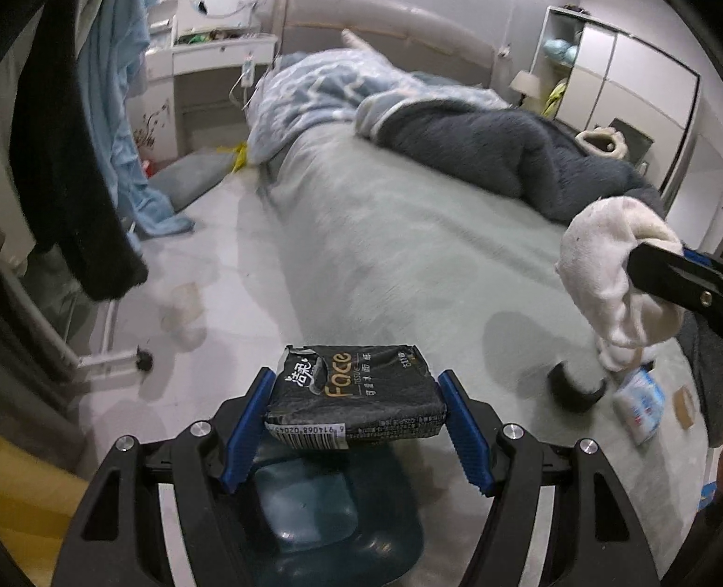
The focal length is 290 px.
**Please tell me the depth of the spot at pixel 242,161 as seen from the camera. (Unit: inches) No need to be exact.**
About 47 inches.

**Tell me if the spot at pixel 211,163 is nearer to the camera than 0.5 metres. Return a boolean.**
False

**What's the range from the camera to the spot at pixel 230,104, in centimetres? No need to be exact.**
About 121 centimetres.

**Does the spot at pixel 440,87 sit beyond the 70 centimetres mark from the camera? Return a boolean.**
True

